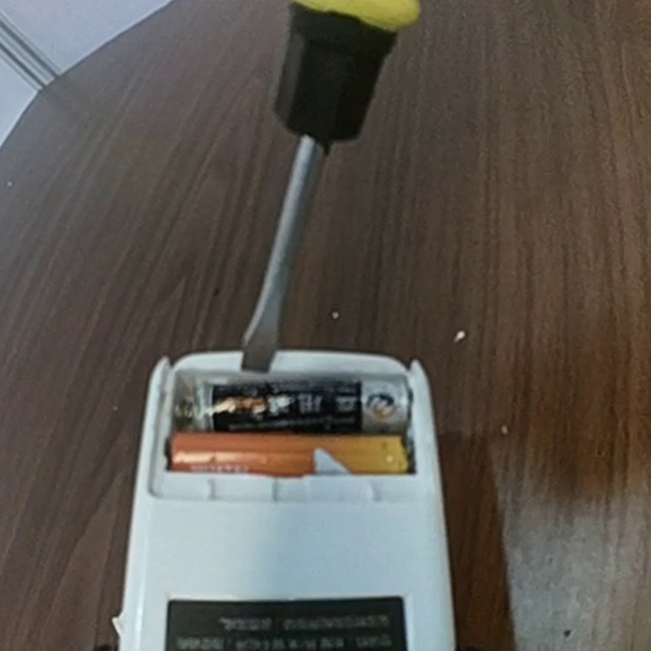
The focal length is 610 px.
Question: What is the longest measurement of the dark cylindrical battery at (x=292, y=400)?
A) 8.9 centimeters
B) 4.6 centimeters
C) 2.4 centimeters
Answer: B

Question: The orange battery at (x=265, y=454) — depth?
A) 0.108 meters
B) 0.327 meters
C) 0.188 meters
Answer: A

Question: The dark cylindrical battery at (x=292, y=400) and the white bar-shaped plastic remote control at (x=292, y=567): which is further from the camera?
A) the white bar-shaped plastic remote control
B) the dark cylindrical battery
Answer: B

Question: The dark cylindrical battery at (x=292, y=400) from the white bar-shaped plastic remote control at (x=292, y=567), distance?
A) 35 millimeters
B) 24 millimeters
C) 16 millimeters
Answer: A

